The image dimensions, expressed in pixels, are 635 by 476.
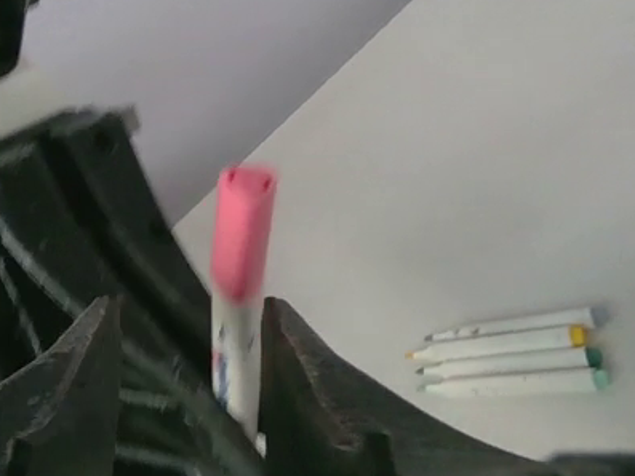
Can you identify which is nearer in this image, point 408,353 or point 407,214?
point 408,353

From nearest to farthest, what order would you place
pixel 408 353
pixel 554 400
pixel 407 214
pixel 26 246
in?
pixel 26 246, pixel 554 400, pixel 408 353, pixel 407 214

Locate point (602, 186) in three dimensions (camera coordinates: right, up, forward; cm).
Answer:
(18.7, 3.5, 49.9)

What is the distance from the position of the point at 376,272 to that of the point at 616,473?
1.700 feet

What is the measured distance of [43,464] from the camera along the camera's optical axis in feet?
0.222

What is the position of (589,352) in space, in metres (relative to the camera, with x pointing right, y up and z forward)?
(0.154, -0.066, 0.430)

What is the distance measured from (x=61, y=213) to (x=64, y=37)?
0.521 m

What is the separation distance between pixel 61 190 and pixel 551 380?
1.078ft

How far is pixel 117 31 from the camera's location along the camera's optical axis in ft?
2.185

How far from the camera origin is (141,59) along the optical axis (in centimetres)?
69.2

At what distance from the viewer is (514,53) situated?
62.0cm

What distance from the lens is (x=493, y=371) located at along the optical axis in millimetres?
455

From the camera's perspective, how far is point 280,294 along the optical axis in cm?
59.4

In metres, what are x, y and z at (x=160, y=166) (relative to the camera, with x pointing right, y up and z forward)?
(-0.177, 0.080, 0.760)

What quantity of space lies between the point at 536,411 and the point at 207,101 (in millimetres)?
476

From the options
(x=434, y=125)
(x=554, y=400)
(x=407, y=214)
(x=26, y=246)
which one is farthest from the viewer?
(x=434, y=125)

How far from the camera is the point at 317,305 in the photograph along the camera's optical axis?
0.566 metres

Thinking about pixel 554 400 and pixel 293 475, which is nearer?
pixel 293 475

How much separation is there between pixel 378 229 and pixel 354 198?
0.048 metres

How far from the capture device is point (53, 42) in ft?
2.102

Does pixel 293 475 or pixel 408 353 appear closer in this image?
pixel 293 475

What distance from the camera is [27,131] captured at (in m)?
0.205

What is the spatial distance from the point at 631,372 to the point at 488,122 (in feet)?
0.797
